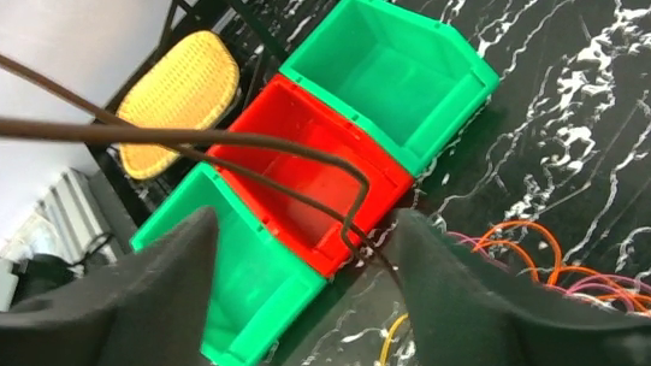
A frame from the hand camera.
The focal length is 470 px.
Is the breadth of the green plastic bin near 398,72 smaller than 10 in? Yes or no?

Yes

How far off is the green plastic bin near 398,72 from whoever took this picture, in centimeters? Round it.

About 52 cm from the camera.

